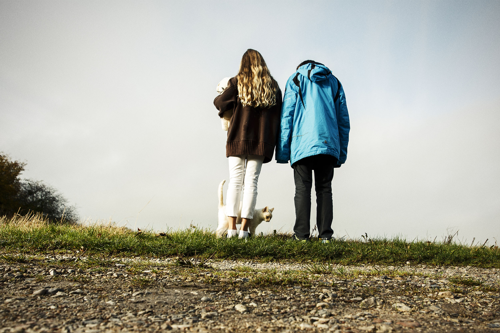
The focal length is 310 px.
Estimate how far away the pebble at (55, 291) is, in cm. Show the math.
Opposite edges: (48, 291), (63, 290)
Physical span ≈ 11.5 cm
Span in pixels = √((63 − 48)² + (291 − 290)²) = 15 px
Distance from the camera = focal length × physical span ÷ span in pixels = 310 × 11.5 ÷ 15 = 237.7 cm
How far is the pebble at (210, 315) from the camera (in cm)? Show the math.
Opposite edges: (201, 315), (218, 314)
Physical span ≈ 10.8 cm
Span in pixels = √((218 − 201)² + (315 − 314)²) = 17 px
Distance from the camera = focal length × physical span ÷ span in pixels = 310 × 10.8 ÷ 17 = 196.9 cm
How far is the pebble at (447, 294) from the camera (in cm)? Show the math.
Opposite edges: (438, 293), (454, 295)
Physical span ≈ 13.1 cm
Span in pixels = √((454 − 438)² + (295 − 293)²) = 16 px
Distance from the camera = focal length × physical span ÷ span in pixels = 310 × 13.1 ÷ 16 = 253.8 cm
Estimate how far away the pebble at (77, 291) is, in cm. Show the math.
Opposite edges: (69, 293), (84, 291)
Physical span ≈ 10.9 cm
Span in pixels = √((84 − 69)² + (293 − 291)²) = 15 px
Distance from the camera = focal length × physical span ÷ span in pixels = 310 × 10.9 ÷ 15 = 225.3 cm
